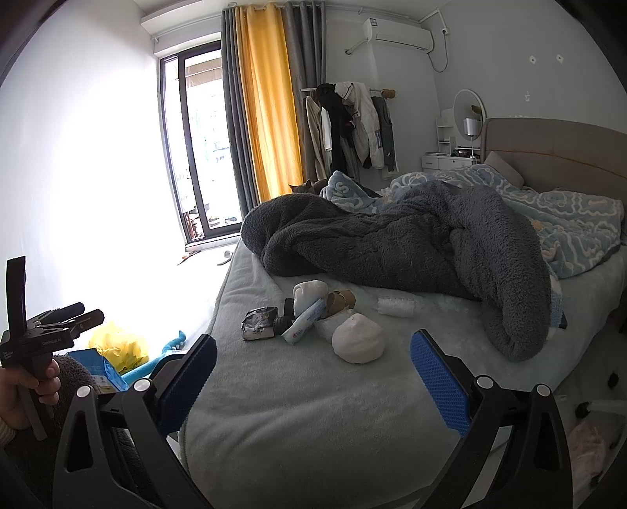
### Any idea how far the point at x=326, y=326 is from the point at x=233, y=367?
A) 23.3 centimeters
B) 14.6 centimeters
B

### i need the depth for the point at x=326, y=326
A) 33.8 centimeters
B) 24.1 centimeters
A

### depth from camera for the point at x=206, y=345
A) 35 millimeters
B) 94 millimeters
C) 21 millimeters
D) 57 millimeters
B

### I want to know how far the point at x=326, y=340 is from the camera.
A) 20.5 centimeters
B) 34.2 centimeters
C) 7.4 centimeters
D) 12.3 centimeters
B

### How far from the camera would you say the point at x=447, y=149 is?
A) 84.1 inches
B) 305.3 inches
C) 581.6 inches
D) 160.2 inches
A

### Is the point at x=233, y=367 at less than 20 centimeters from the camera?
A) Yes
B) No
B

